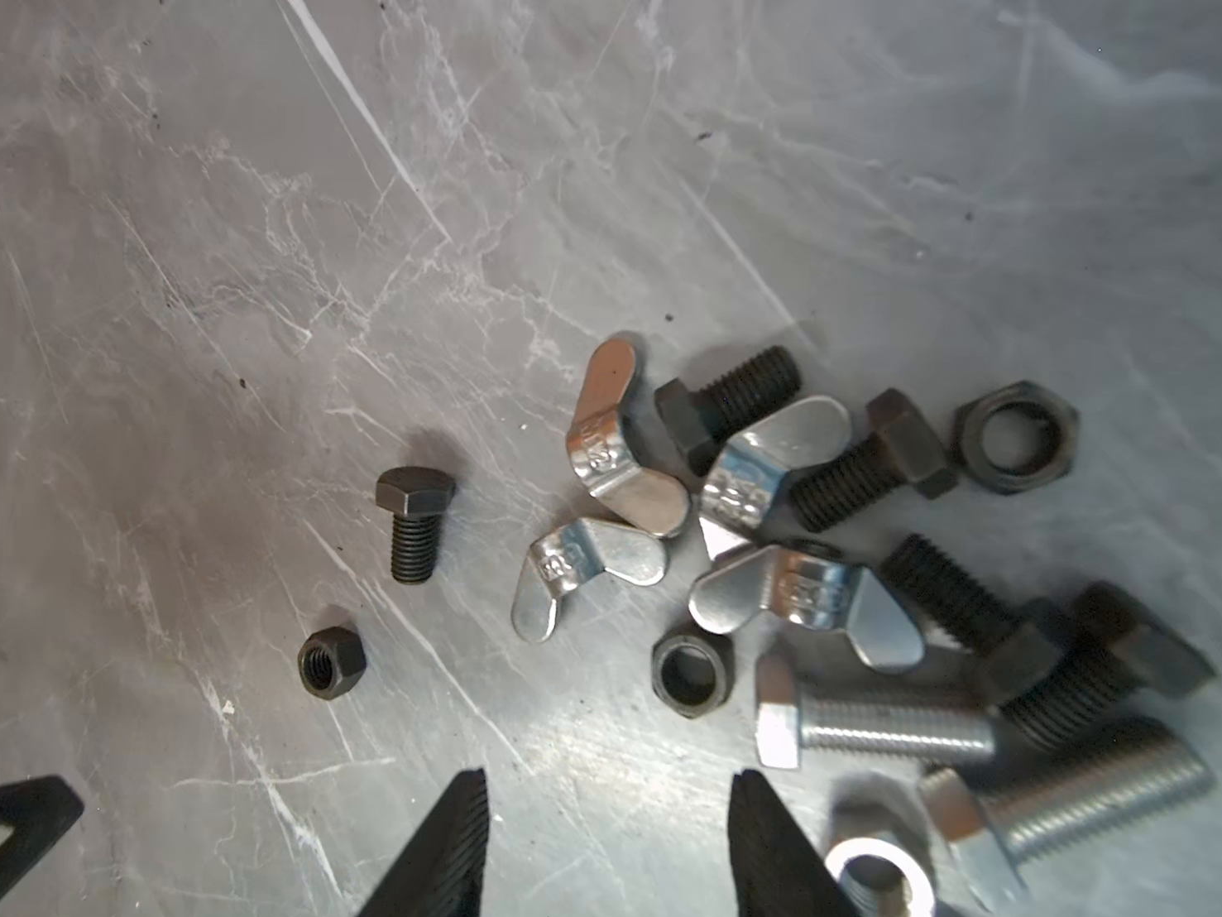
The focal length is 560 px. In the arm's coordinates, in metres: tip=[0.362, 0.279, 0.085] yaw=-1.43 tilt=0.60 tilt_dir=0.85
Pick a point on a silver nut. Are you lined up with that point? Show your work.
Silver nut: pixel (874, 886)
Spot straight below the gripper: (699, 672)
Error right in the image: about 0.044 m
Error up in the image: about -0.043 m
Image right, in the arm's axes = (cos(yaw), sin(yaw)) = (cos(-1.43), sin(-1.43)) = (0.140, -0.990)
Image up, in the arm's axes = (-sin(yaw), cos(yaw)) = (0.990, 0.140)
Move = error right * image right + error up * image up = 0.044 * (0.140, -0.990) + (-0.043) * (0.990, 0.140) = (-0.036, -0.050) m
Goal = tip + move = (0.362, 0.279) + (-0.036, -0.050) = (0.326, 0.229) m
Distance to move = sqrt((-0.036)^2 + (-0.050)^2) = 0.062 m
Lined up (within 0.02 m)? 0.062 >= 0.02, so no
